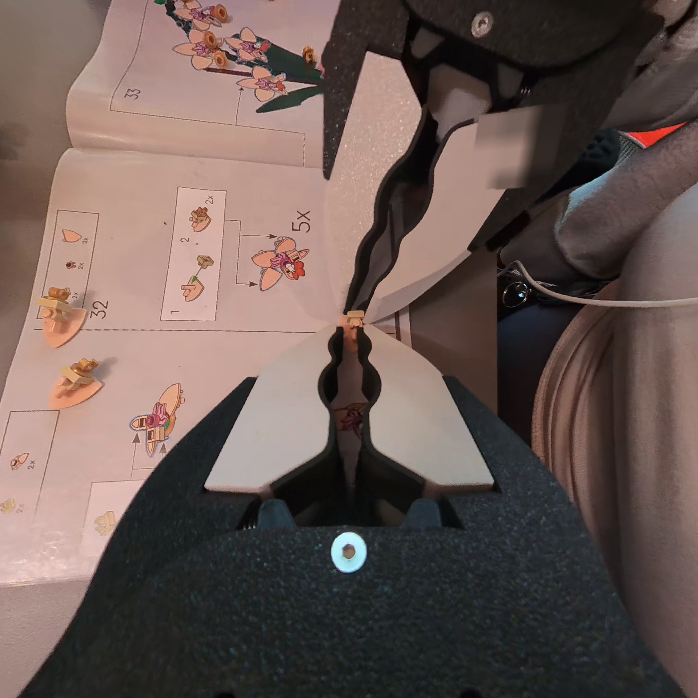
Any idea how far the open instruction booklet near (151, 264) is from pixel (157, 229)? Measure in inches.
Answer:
Approximately 0.8 in.
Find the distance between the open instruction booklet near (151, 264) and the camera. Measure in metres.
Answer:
That's 0.144 m.
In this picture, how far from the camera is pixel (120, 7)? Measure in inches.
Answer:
It's roughly 7.2 in from the lens.
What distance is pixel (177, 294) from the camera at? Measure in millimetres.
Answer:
Roughly 142 mm from the viewpoint.
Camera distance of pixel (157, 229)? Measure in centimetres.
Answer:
Roughly 14.9 cm from the viewpoint.
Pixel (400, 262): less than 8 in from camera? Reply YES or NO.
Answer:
YES
